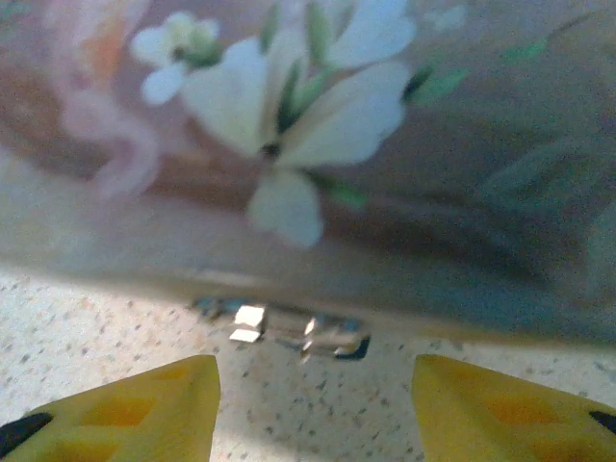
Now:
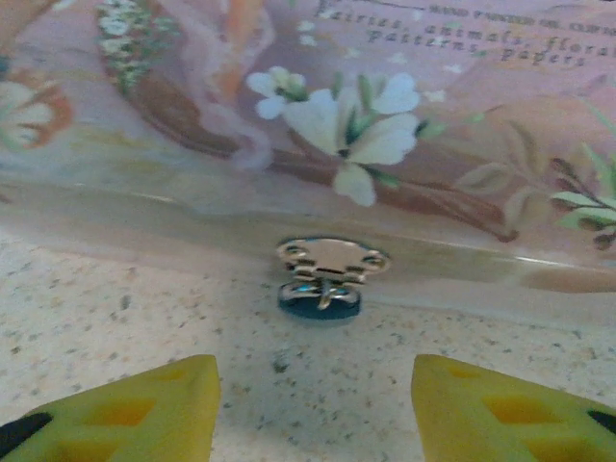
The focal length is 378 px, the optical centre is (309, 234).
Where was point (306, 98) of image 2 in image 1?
moved
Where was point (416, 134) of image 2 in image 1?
moved
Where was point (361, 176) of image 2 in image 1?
moved
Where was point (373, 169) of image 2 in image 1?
moved
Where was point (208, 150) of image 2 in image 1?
moved
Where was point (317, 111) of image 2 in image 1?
moved
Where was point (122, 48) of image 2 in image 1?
out of view
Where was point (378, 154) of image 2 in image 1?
moved
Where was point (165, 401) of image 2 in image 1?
on the gripper
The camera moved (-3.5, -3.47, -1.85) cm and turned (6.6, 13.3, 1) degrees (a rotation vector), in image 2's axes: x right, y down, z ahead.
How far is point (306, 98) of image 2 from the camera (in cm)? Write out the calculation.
Match in image 1: it moved, so can't triangulate
Estimated depth ≈ 7.7 cm
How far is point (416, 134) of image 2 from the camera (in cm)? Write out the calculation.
Match in image 1: it moved, so can't triangulate
Estimated depth ≈ 7.6 cm
